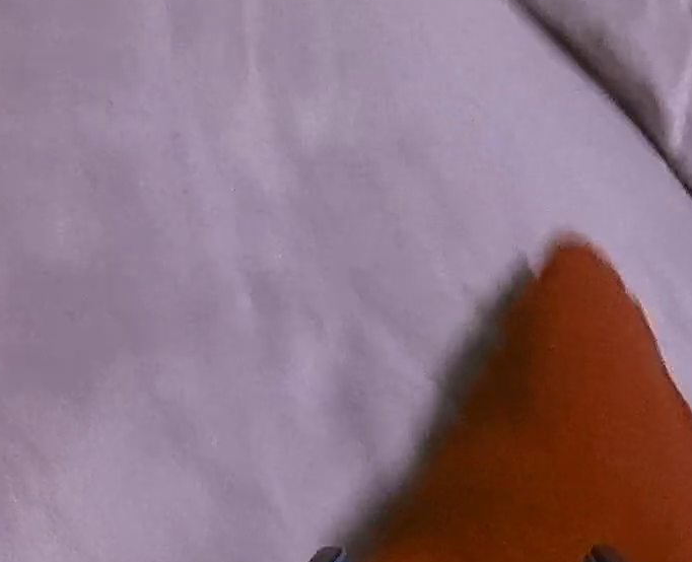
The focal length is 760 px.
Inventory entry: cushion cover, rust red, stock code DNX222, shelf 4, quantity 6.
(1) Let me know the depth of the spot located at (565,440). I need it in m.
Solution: 0.259
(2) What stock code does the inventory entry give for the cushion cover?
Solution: The stock code for the cushion cover is DNX222.
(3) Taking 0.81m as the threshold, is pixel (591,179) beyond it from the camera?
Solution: no
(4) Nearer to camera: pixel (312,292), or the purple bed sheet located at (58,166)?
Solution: purple bed sheet located at (58,166)
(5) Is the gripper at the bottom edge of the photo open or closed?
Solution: The gripper is open.
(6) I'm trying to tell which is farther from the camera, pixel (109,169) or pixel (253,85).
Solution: pixel (253,85)
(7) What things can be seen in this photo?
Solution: Pale purple fabric, a rust-red cloth-like item, two gripper tips
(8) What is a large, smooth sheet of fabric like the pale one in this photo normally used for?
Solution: It is normally used for covering a bed or another surface.
